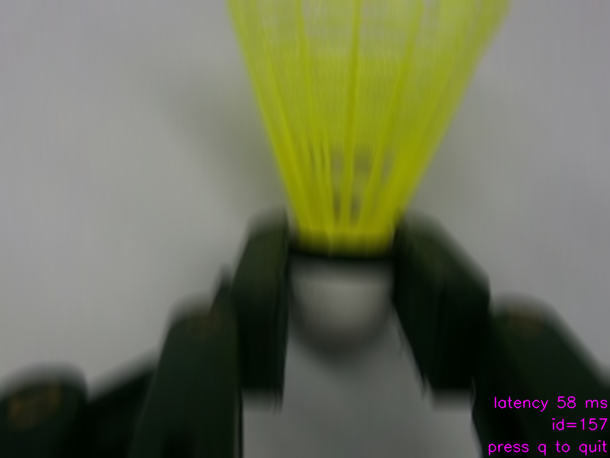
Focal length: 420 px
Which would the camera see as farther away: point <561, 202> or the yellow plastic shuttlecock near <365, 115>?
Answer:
point <561, 202>
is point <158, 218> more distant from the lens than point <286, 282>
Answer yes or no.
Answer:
Yes.
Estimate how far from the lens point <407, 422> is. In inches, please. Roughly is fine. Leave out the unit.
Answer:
4
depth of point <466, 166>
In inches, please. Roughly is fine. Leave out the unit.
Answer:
5
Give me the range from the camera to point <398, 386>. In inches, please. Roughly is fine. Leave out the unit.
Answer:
4
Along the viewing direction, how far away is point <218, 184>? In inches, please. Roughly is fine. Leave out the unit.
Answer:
5
